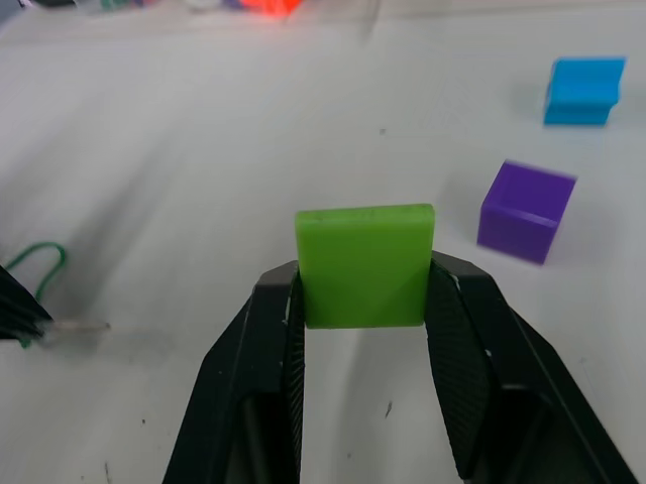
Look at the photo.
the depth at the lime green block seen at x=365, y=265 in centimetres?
I'd estimate 8.6 centimeters.
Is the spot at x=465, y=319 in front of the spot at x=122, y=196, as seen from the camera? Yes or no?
Yes.
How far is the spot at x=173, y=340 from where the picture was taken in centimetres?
The camera is 18.7 centimeters from the spot at x=173, y=340.
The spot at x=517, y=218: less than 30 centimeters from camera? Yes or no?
Yes.
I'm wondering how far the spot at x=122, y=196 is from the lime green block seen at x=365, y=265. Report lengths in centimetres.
Best guess: 24.1 centimeters.
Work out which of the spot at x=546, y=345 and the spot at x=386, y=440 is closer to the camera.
Should be the spot at x=546, y=345.
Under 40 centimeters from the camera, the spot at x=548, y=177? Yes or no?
Yes.
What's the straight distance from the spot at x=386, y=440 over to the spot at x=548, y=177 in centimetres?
Just about 12.1 centimeters.
